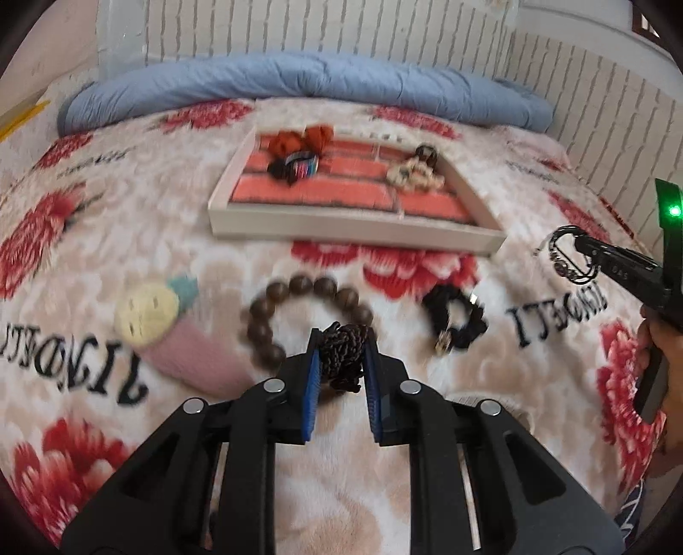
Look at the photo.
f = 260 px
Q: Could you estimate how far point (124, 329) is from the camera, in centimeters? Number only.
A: 12.9
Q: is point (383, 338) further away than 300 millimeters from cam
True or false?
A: False.
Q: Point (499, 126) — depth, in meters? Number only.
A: 0.775
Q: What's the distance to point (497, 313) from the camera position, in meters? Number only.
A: 0.232
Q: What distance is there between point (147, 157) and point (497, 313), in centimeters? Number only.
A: 57.7
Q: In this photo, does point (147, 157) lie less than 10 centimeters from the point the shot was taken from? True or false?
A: False.
